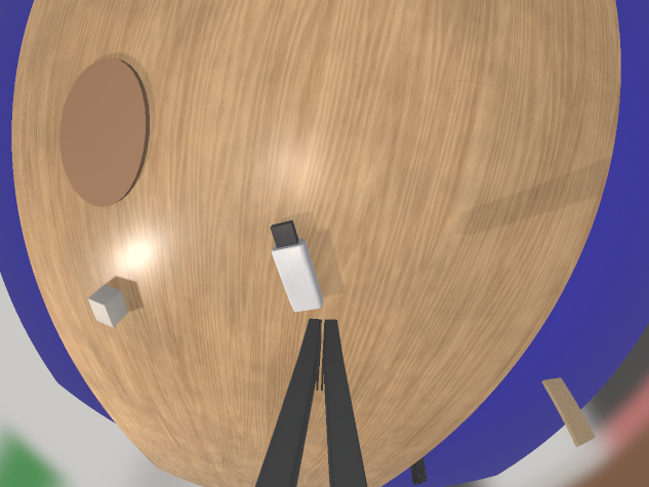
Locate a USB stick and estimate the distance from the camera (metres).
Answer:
(295,268), 0.138 metres

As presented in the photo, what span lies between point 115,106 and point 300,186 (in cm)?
13.2

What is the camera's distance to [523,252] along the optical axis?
0.450 feet

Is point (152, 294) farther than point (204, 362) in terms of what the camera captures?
No

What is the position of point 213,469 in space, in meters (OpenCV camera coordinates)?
(-0.218, 0.445, 0.349)

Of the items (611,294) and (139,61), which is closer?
(139,61)

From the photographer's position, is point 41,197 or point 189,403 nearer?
point 41,197

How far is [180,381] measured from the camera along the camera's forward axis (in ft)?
0.701

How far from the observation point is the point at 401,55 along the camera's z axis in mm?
101

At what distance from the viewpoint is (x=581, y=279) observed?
1161 millimetres

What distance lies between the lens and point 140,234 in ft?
0.489

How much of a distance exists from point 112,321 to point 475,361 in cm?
29.9

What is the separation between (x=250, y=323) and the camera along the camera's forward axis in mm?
170

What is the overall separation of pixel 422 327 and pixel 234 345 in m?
0.138

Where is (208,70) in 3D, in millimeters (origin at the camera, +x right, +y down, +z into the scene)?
(-61, -91, 108)

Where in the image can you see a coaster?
(105, 131)

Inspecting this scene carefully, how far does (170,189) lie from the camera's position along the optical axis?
0.445 ft

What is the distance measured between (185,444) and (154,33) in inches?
20.47

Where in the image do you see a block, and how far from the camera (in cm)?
(108, 306), 15.4 cm

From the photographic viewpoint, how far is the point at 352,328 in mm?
166
